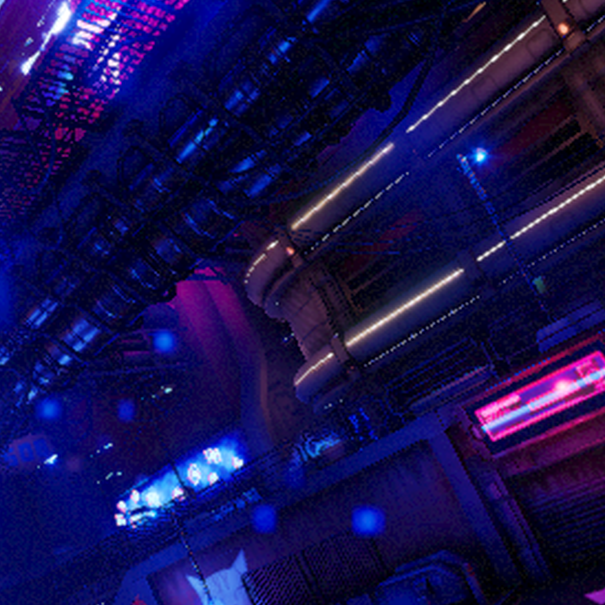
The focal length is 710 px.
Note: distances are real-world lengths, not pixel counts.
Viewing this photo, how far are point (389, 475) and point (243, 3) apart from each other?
11.8 metres

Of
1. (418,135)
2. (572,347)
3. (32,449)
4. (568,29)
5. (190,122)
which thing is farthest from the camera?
(32,449)

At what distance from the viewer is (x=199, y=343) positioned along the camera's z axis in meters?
40.0

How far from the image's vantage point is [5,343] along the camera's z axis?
62.3 ft

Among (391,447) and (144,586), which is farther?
(144,586)

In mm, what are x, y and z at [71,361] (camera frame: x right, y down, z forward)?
(-6653, 1674, 19677)

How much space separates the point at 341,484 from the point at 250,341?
20.5 metres

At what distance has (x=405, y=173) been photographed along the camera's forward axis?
994 inches

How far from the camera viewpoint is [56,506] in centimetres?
3981

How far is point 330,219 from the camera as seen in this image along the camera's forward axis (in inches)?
1036

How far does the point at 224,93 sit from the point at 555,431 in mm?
10250

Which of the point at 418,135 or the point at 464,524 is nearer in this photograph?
the point at 464,524

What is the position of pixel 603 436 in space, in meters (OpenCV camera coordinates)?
(6.75, 3.22, 17.21)

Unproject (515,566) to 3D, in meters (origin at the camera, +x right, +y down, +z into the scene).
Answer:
(5.13, 6.48, 17.28)

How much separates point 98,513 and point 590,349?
3396 centimetres

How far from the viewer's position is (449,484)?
18.5m

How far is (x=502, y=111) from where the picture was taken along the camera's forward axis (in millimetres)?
23849

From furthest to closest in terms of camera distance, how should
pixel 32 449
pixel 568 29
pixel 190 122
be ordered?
pixel 32 449 → pixel 568 29 → pixel 190 122

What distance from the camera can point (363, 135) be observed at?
26993 millimetres

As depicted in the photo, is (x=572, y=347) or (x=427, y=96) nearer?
(x=572, y=347)

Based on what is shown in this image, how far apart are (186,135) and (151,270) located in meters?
3.63

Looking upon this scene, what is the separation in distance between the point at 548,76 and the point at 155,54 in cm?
1307

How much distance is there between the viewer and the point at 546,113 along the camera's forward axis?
23942mm
